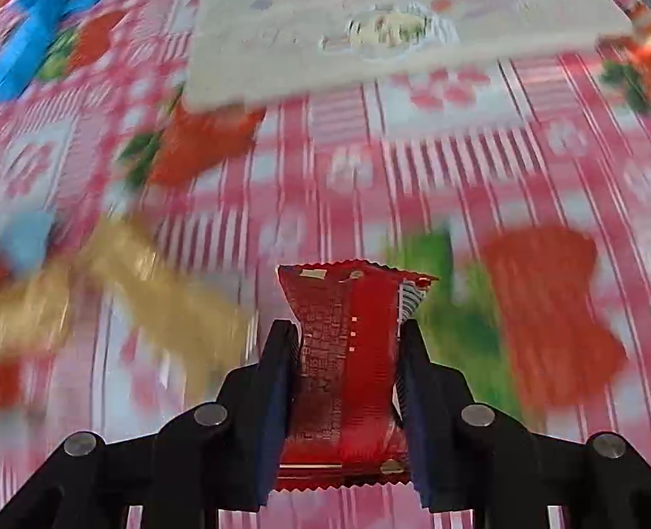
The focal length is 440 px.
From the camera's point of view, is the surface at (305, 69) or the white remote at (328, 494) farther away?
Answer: not in view
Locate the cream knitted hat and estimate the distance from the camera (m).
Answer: not in the image
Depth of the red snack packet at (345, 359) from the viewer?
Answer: 0.108 m
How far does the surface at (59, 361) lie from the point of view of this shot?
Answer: 0.172 m
